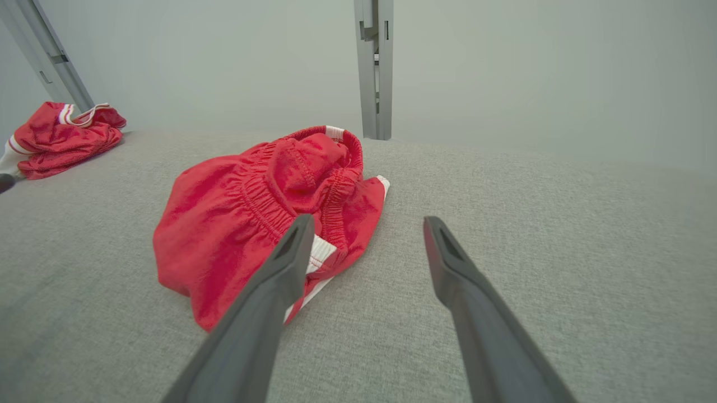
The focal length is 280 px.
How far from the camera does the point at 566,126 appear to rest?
58.3 cm

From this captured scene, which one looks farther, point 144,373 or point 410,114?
point 410,114

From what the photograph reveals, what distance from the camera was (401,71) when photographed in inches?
24.33

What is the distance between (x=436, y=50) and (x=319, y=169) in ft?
1.643

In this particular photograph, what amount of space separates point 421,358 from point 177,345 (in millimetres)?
156

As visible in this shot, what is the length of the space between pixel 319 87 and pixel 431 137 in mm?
307

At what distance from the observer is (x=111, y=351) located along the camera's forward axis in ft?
0.580

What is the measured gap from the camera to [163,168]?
36.9 cm

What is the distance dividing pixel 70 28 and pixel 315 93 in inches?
31.17

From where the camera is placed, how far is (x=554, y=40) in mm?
506

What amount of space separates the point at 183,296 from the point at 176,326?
2.3cm

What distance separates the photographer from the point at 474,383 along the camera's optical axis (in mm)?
64

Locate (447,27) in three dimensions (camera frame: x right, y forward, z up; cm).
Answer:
(17.8, 54.4, 34.7)

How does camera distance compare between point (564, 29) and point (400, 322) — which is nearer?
point (400, 322)

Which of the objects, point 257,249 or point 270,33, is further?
point 270,33

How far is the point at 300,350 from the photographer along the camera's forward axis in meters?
0.167

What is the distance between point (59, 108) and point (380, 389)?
64.3cm

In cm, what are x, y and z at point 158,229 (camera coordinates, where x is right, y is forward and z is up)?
(-14.4, 19.6, -2.1)

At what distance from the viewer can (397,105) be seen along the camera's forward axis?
2.185ft

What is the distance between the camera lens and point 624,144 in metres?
0.567

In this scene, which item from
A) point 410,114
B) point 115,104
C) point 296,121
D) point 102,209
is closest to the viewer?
point 102,209

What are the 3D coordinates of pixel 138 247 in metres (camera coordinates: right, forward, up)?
(-0.201, 0.248, -0.043)

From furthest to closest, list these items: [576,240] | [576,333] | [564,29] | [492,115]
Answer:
[492,115]
[564,29]
[576,240]
[576,333]
